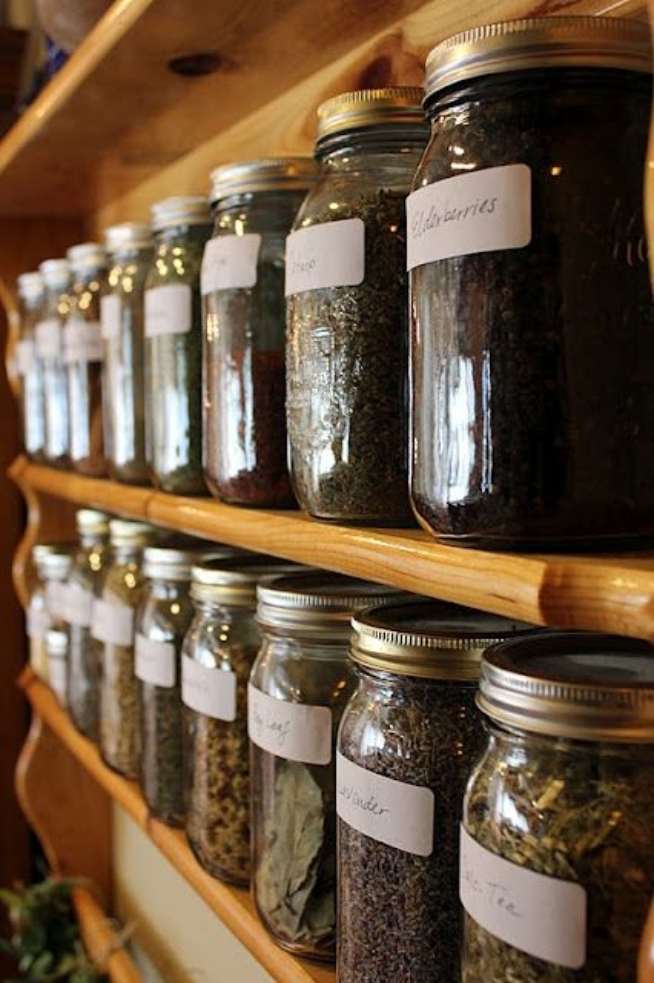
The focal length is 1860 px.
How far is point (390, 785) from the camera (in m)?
0.771
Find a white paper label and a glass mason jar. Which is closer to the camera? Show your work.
White paper label: pixel (524, 905), depth ≈ 67.2 cm
Glass mason jar: pixel (353, 311), depth ≈ 80.8 cm
Compare the depths: 67.2 < 80.8
Closer to the camera: white paper label
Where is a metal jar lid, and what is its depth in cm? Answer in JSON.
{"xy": [539, 48], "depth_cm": 67.6}
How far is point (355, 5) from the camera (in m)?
0.925
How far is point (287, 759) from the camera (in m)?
0.894
